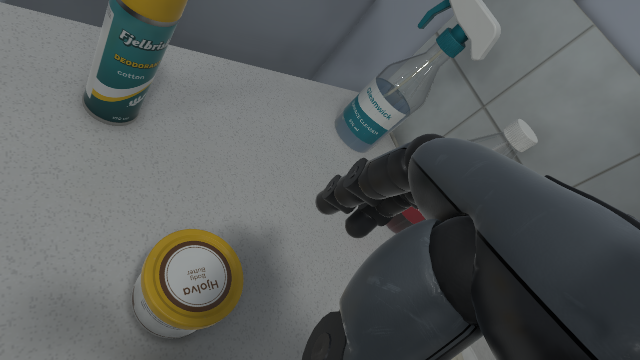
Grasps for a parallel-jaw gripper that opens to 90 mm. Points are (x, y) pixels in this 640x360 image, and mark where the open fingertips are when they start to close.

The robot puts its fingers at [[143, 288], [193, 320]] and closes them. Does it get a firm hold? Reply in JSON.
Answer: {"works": false, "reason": "too_narrow"}

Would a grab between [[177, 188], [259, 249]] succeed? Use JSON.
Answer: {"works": false, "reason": "misses"}

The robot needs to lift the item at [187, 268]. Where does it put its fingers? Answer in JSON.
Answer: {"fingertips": [[138, 245], [223, 331]]}

